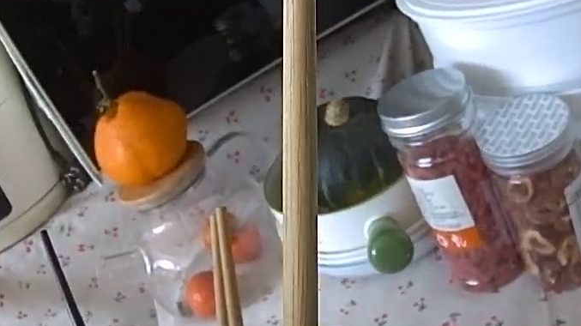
The squash seen at (141,132) is approximately 3.0 inches in width.
The estimated distance from the long handle seen at (299,306) to the squash seen at (141,132) is 15.3 inches.
Measured from the camera, the long handle seen at (299,306) is 4.8 inches away.
